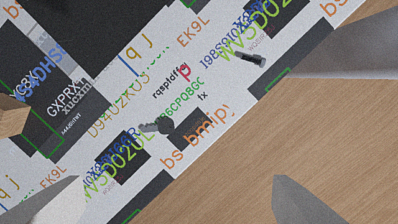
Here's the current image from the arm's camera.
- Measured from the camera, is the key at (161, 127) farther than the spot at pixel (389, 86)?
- no
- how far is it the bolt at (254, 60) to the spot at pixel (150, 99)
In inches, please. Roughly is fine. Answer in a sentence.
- It's about 5 inches.
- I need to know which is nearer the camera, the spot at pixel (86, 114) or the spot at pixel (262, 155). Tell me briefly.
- Going with the spot at pixel (86, 114).
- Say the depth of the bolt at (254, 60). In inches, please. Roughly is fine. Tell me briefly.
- Maybe 10 inches.
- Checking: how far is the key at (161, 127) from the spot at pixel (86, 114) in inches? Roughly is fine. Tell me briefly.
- Best guess: 3 inches.
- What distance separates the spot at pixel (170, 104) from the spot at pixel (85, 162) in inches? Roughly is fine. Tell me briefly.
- Somewhere around 5 inches.
